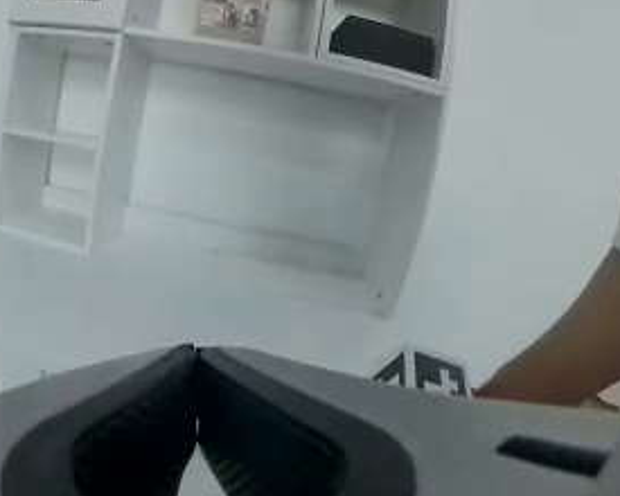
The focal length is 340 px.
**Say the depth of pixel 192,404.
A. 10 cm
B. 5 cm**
A

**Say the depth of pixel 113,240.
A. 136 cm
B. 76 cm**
B

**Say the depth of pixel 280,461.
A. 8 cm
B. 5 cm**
A

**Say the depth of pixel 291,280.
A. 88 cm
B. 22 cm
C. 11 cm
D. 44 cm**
A

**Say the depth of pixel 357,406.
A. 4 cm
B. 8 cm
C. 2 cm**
B

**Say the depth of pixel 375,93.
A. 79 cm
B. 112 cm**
A

